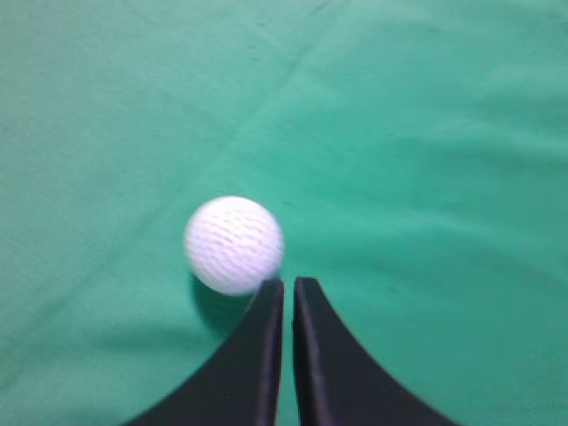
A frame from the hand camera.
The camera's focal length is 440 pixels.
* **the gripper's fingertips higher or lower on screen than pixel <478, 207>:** lower
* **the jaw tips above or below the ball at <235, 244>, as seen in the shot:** below
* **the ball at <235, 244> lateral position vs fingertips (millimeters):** left 21
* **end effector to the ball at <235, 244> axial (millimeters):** 48
